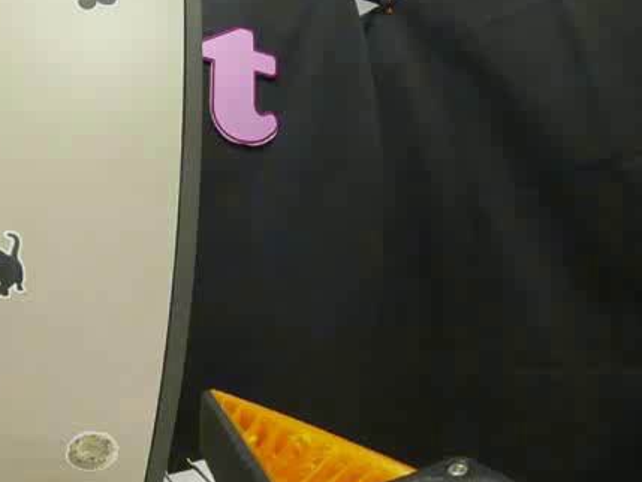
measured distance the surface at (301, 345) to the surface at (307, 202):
38.1 centimeters
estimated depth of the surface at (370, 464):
12.3 centimeters
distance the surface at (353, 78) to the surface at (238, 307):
71.5 centimeters
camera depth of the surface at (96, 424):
35.4 centimeters
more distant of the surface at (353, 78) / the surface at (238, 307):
The surface at (353, 78)
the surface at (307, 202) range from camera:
117.1 centimeters
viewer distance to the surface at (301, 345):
114.8 centimeters
